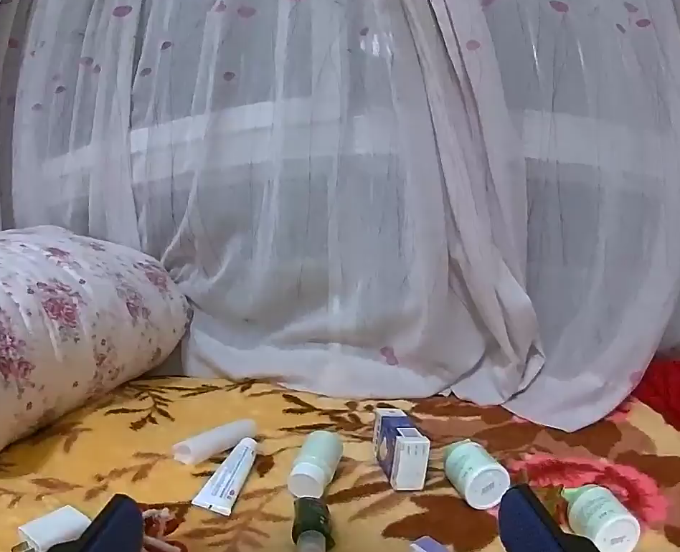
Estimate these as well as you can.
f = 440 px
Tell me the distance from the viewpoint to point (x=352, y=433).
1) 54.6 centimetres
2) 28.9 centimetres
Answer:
1
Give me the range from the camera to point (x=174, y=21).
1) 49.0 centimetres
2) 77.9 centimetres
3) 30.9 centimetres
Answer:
2
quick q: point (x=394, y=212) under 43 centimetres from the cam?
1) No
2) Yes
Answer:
1
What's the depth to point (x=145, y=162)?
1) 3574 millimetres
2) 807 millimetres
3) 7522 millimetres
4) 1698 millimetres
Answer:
2
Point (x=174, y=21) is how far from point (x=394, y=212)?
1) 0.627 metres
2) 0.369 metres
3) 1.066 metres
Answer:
1
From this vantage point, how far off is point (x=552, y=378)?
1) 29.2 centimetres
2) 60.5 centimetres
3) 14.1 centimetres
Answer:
2
